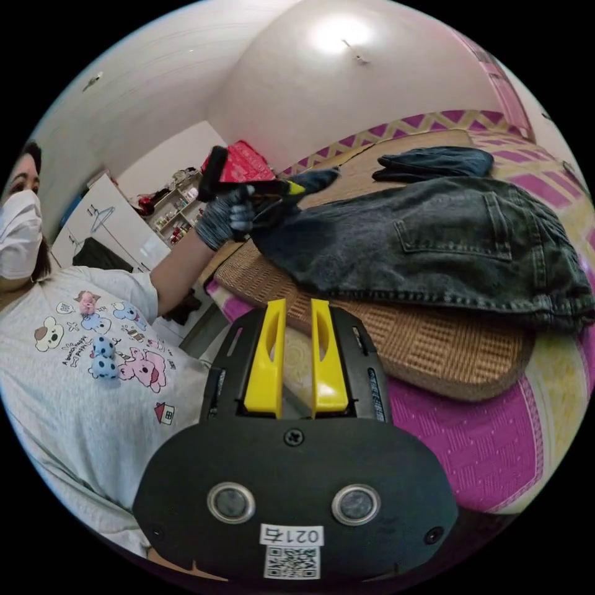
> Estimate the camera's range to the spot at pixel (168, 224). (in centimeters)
roughly 247.4 cm
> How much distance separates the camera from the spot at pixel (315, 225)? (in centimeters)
roughly 47.4 cm
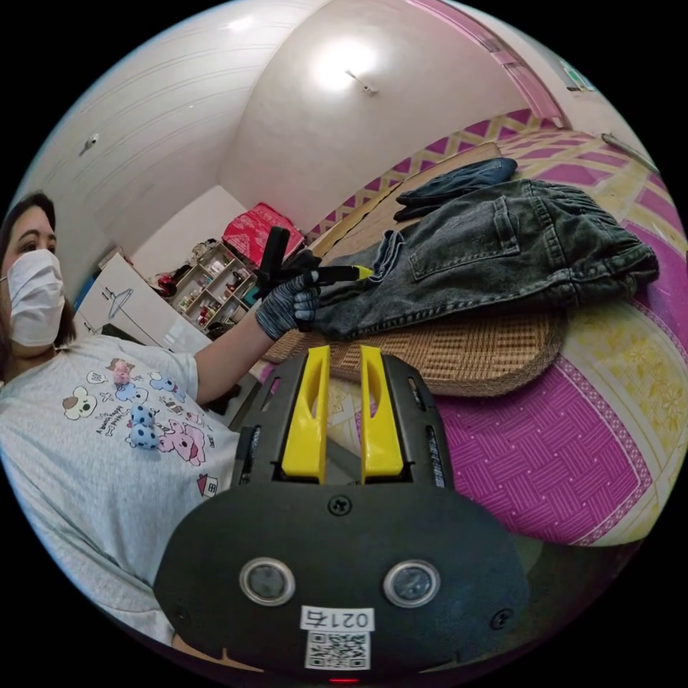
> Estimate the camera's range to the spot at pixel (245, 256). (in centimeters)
roughly 295.1 cm
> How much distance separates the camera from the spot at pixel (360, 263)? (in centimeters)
roughly 54.3 cm
